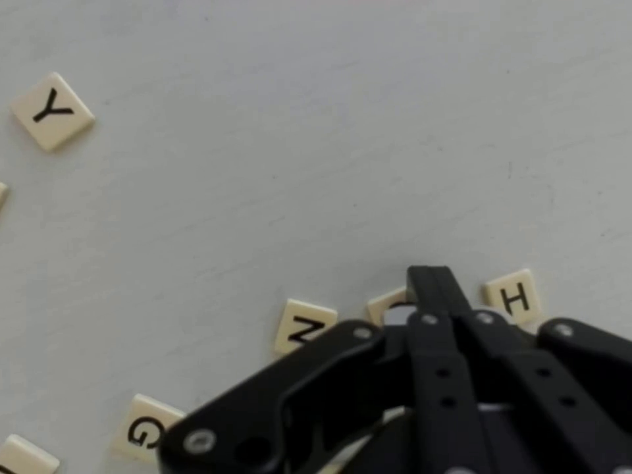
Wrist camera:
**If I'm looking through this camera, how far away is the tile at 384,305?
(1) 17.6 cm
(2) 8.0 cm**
1

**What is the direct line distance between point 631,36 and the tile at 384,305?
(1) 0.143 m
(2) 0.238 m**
1

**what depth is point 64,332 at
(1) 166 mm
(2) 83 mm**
1

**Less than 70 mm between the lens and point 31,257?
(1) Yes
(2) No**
2

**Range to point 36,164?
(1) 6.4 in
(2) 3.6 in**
1

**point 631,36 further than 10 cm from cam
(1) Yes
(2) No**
1

